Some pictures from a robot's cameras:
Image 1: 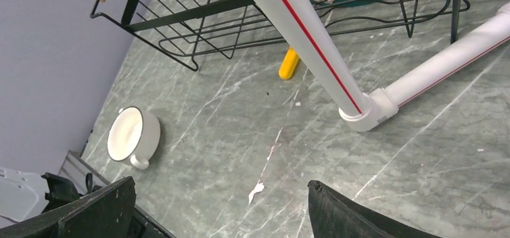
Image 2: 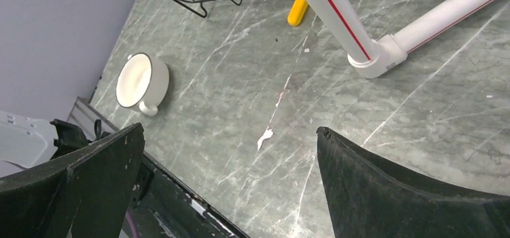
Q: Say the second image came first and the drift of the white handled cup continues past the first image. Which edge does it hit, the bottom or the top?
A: the bottom
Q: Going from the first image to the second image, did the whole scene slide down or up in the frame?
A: up
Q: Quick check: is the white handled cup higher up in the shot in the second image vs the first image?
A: yes
